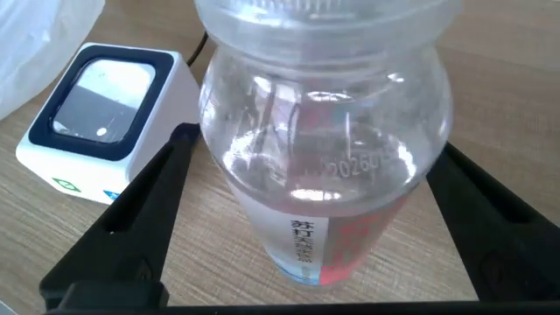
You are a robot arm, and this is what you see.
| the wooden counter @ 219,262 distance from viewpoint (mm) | 187 |
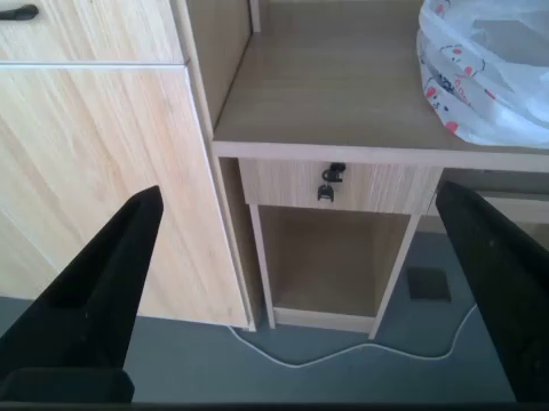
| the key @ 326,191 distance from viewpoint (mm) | 550 |
